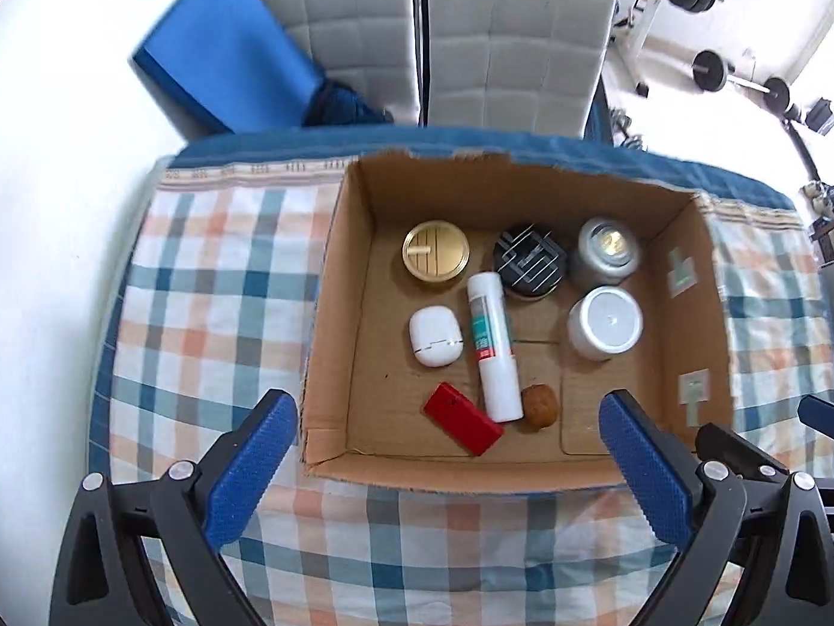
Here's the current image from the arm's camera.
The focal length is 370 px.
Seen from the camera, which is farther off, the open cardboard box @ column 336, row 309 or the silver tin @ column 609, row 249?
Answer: The silver tin.
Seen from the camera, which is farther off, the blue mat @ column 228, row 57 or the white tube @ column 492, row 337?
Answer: The blue mat.
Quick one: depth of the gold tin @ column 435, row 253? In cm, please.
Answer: About 34.5 cm.
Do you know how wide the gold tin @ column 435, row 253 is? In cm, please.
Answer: About 6.3 cm.
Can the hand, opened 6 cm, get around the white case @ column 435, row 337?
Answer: Yes.
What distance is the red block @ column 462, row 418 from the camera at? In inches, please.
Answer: About 12.0 in.
